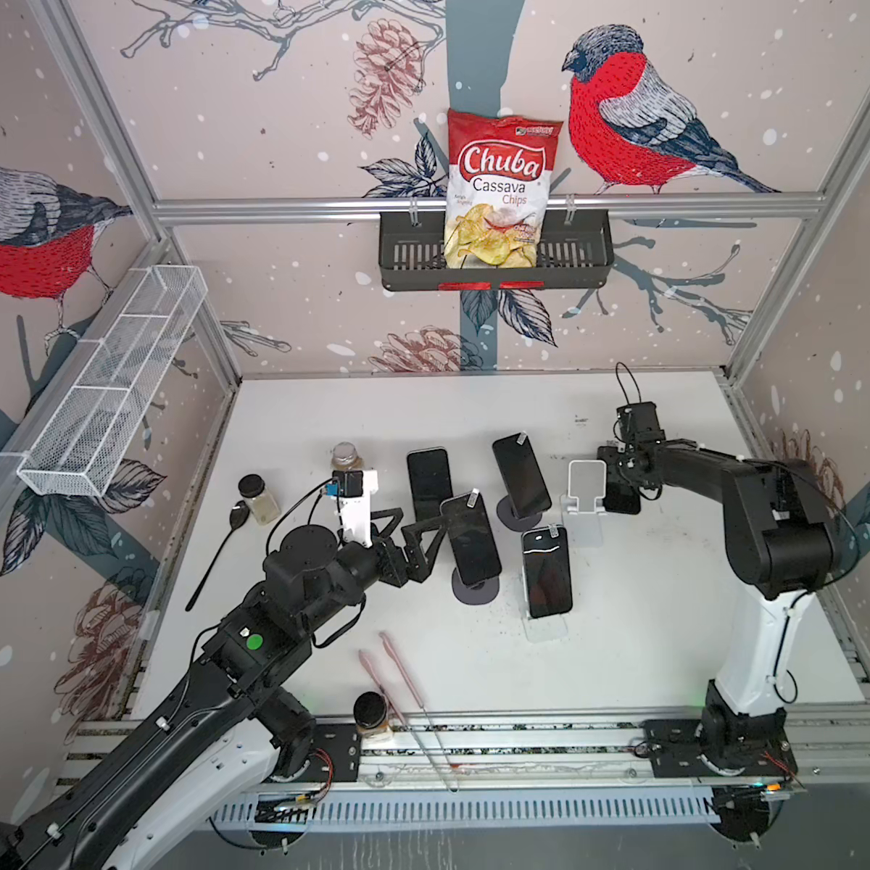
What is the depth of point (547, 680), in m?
0.820
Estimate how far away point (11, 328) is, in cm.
68.9
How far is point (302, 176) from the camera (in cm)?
93.1
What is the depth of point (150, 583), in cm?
96.0
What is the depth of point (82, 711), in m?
0.783
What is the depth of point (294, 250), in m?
1.033
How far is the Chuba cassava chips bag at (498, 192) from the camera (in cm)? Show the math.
Physical size ≈ 23.5 cm
Edges: (491, 267), (505, 116)
Size in the image = √((505 − 491)² + (267 − 116)²) = 152 px
Focal length ≈ 530 px
Distance = focal length × physical size / size in the image = 530 × 23.5 / 152 = 81.9 cm
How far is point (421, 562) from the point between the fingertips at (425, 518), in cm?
9.5
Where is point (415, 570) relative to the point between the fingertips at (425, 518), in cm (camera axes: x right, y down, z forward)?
-0.8, 4.5, -8.7
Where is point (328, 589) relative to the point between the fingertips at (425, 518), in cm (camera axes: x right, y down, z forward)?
-9.2, 4.5, -15.8
